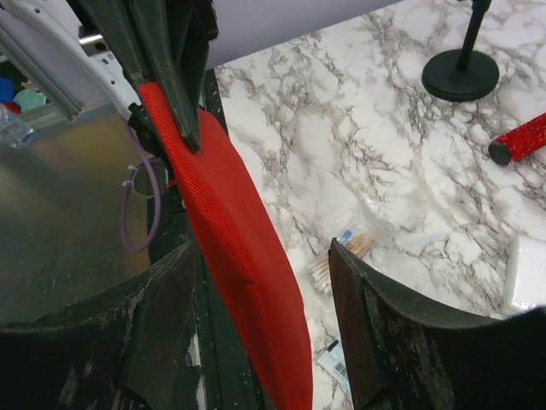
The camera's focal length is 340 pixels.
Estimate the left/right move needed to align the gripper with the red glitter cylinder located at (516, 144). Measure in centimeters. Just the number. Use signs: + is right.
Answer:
+32.3
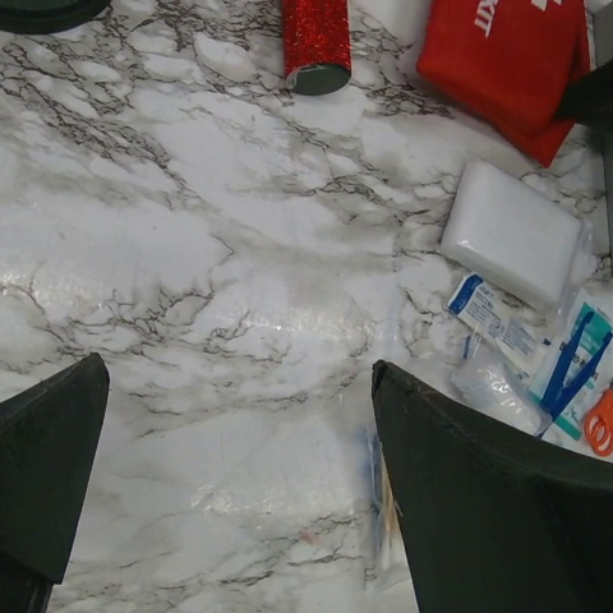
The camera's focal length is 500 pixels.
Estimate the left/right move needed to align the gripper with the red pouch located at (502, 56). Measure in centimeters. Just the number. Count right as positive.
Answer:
+17.2
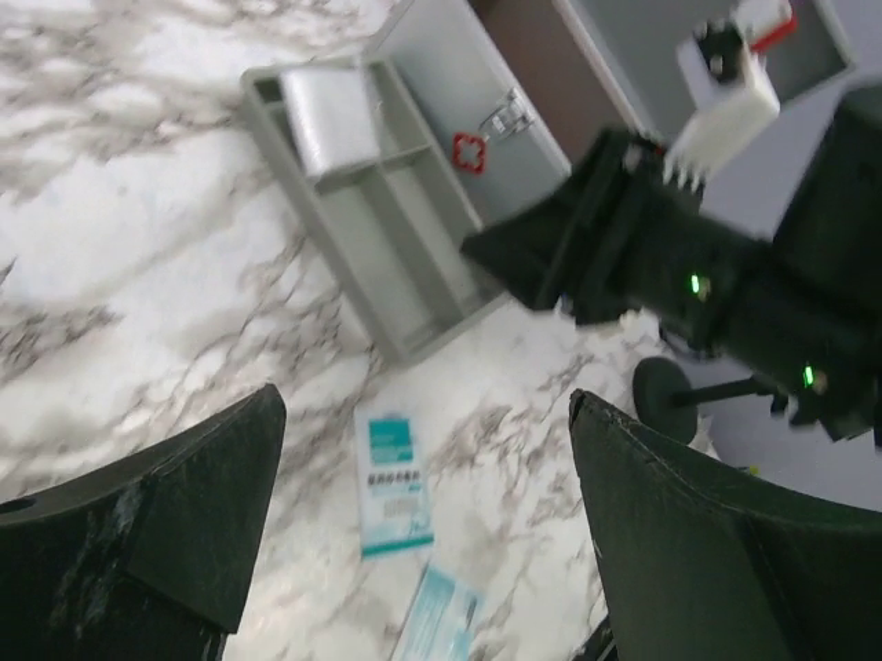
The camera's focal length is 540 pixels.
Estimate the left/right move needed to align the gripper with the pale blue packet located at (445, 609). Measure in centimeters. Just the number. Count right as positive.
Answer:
+0.7
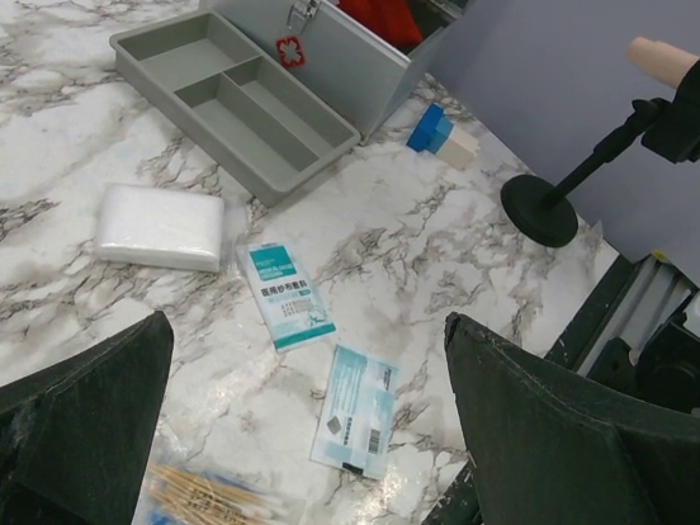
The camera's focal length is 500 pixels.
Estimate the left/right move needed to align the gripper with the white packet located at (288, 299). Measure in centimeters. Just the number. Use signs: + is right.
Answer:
-2.4
